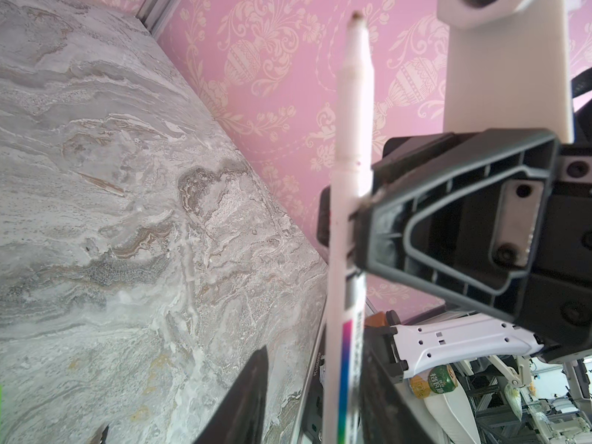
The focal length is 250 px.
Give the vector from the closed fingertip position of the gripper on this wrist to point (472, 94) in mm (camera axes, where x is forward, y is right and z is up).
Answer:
(11, 73, 103)

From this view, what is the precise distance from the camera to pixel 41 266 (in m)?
0.252

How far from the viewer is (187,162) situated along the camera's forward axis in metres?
0.463

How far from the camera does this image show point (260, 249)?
0.497m

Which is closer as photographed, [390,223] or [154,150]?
[390,223]

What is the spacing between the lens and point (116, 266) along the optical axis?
11.76 inches

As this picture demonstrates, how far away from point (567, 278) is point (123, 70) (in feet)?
1.983

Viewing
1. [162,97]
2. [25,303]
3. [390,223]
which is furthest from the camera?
[162,97]

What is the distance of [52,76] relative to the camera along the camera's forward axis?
0.352 m

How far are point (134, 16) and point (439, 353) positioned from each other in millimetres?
855

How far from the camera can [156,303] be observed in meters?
0.312

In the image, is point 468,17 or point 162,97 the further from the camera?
point 162,97

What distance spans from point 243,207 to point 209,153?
4.84 inches

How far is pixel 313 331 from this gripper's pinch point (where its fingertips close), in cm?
43.0

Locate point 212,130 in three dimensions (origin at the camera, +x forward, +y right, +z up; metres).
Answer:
(0.567, -0.182, 0.190)

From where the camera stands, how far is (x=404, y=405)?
6.5 cm

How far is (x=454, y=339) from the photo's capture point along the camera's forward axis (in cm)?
35.5

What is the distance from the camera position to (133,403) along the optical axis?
0.254 m

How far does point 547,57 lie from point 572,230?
6.1 centimetres

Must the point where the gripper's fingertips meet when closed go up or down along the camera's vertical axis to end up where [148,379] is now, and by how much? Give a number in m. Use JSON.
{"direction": "down", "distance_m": 0.102}

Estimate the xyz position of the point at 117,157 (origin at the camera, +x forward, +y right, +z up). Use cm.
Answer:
(36.5, -24.7, 8.4)

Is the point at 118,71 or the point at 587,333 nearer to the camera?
the point at 587,333

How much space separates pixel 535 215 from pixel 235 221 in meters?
0.449

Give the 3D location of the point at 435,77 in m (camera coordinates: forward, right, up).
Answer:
(0.492, 0.291, 0.281)

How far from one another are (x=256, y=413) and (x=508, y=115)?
14.4 centimetres

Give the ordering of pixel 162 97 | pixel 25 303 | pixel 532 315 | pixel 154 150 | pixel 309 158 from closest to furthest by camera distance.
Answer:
pixel 532 315
pixel 25 303
pixel 154 150
pixel 162 97
pixel 309 158

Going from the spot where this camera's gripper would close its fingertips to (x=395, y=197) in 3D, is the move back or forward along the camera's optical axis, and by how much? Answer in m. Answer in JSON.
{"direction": "back", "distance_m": 0.037}
